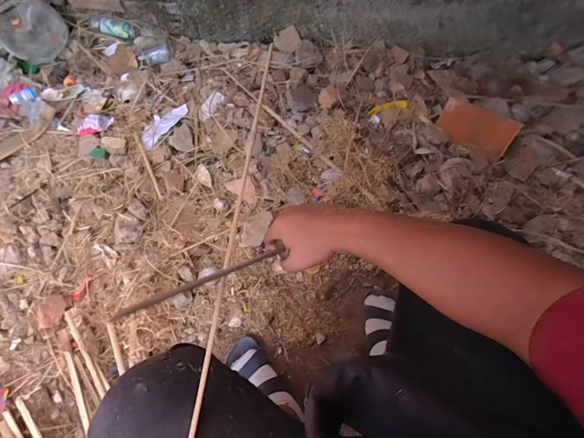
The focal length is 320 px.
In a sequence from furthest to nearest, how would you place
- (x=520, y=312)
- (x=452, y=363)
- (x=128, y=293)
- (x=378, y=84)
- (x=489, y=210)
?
(x=378, y=84) > (x=489, y=210) > (x=128, y=293) > (x=452, y=363) > (x=520, y=312)

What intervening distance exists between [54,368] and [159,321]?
0.263 meters

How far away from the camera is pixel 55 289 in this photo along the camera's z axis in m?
0.816

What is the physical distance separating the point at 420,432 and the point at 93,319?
76.8 centimetres

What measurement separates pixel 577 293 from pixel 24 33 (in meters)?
1.644

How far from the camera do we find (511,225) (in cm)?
85.9

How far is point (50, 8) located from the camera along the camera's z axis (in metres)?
1.136

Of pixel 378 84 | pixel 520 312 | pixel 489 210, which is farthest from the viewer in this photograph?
pixel 378 84

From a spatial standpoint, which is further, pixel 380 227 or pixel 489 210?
pixel 489 210

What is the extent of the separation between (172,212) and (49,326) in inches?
15.62

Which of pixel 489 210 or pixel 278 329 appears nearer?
pixel 278 329

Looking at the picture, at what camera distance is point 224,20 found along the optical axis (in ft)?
3.609

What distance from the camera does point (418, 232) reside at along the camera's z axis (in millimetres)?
346

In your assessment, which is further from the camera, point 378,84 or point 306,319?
point 378,84

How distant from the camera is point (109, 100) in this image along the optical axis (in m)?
1.048

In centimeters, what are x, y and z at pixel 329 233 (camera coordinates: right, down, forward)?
(4.6, 1.8, 38.6)

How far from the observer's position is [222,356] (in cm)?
75.5

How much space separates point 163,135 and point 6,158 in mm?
482

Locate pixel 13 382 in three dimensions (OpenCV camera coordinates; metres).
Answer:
(-0.661, 0.389, 0.748)

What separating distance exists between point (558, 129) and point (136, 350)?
1.386m

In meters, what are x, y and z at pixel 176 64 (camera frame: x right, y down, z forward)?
(-0.409, -0.548, 1.119)

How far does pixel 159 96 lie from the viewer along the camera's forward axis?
1.068m

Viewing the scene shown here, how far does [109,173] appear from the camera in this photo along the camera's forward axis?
93.8 cm
